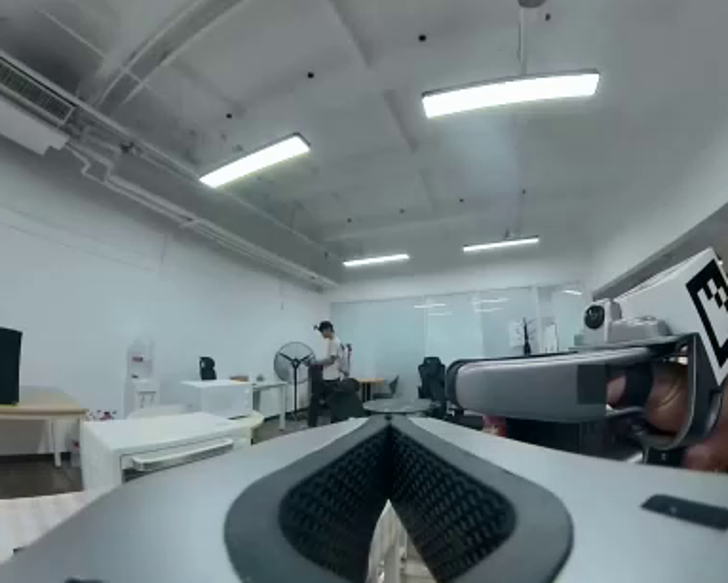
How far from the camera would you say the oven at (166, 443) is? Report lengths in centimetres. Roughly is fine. 58 cm.
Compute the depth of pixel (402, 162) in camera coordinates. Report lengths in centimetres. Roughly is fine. 369 cm.
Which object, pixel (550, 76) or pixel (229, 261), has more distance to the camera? Pixel (229, 261).
